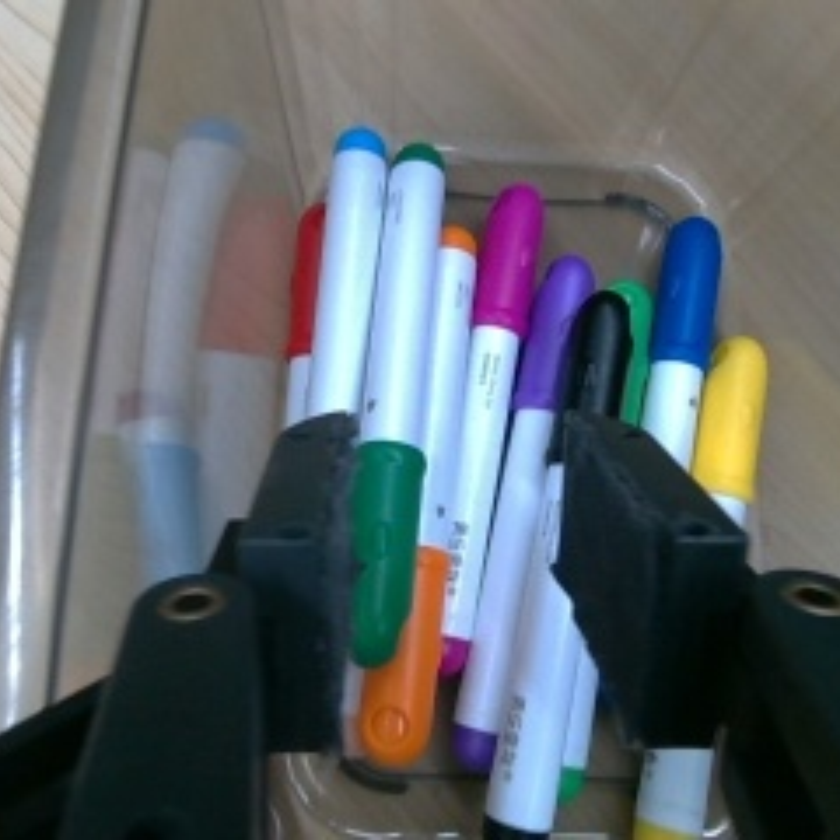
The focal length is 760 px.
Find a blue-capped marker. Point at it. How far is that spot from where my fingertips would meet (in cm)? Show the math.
Where the fingertips would meet: at (454, 464), depth ≈ 11.2 cm
Blue-capped marker: at (691, 250), depth ≈ 21.3 cm
Ahead = object depth - fingertip depth = 21.3 - 11.2 = 10.1 cm
Right of the fingertips ≈ 7.4 cm
Down from the fingertips ≈ -5.4 cm
Straight-line distance = √(ahead² + right² + down²) = √(10.1² + 7.4² + (-5.4)²) = 13.6 cm
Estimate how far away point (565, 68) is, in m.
0.220
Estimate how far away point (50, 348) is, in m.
0.081
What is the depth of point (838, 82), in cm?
18.3
